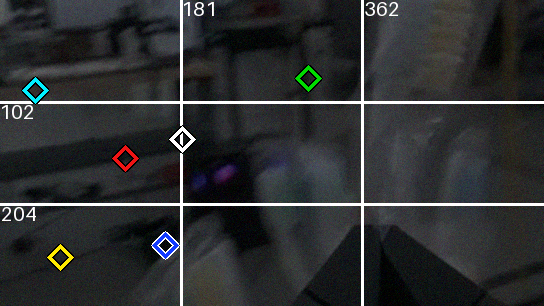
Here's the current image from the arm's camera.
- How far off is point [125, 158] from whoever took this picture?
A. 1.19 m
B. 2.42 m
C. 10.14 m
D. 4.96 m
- B. 2.42 m
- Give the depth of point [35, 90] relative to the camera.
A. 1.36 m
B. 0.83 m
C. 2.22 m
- C. 2.22 m
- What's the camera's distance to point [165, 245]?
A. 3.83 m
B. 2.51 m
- B. 2.51 m
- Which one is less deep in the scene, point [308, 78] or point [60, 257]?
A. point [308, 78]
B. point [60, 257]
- B. point [60, 257]
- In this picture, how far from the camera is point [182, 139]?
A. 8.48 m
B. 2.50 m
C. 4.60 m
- B. 2.50 m
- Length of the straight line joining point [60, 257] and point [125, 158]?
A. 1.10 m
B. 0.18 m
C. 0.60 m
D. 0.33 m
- C. 0.60 m
